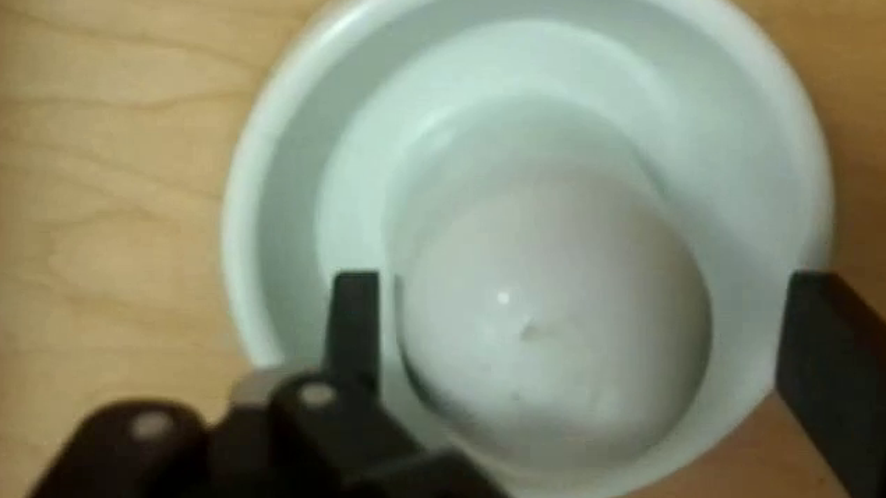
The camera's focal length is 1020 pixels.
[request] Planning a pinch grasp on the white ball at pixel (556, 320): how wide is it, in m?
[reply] approx. 0.040 meters
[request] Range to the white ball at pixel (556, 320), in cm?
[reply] approx. 12.6 centimeters
